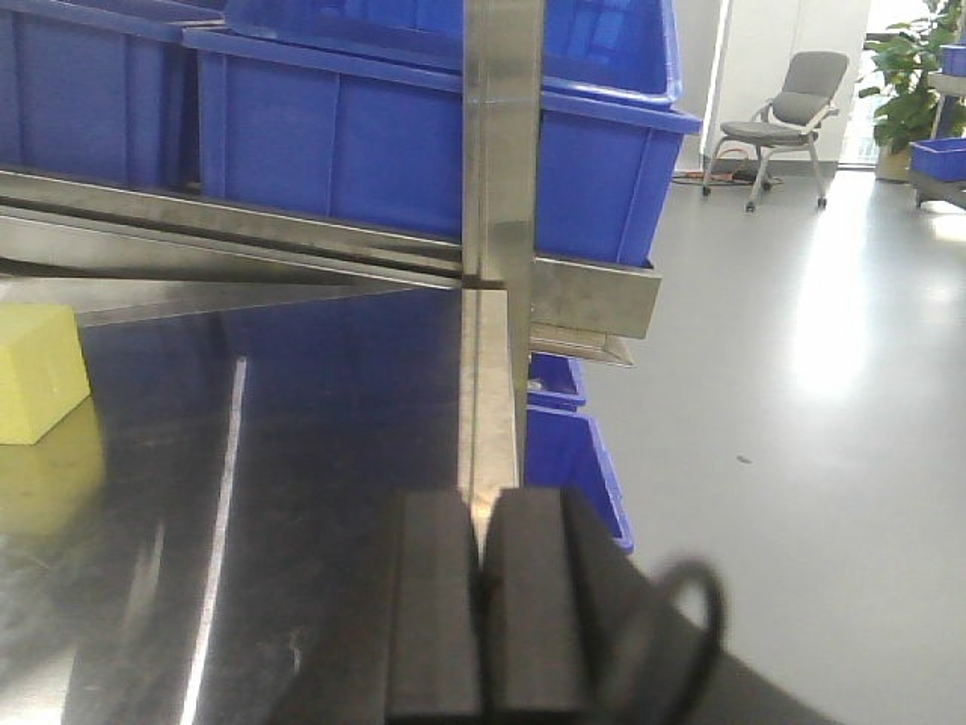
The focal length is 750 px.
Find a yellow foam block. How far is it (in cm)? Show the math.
Location: (46, 384)
Edges: (45, 305), (45, 434)
Span in pixels = 434 - 305 = 129 px
True span: about 7.2 cm
Depth = focal length * true span / span in pixels = 750 * 7.2 / 129 = 41.9 cm
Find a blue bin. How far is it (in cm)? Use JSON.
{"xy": [98, 94], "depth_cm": 70.4}
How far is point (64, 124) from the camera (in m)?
0.713
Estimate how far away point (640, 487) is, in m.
1.664
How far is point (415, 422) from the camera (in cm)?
44.1
